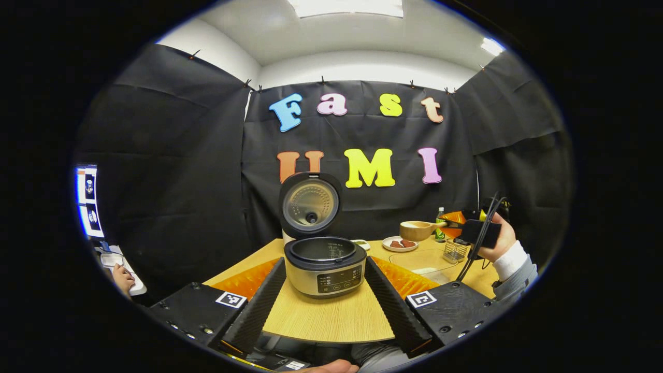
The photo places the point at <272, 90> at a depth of 109.1 centimetres.
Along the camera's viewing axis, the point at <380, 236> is 107.1 centimetres out.
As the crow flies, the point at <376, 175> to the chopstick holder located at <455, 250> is 76.5 centimetres.
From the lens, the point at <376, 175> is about 110.4 centimetres away.
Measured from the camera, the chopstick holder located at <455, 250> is 46.2 centimetres away.
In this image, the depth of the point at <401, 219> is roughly 106.9 centimetres.
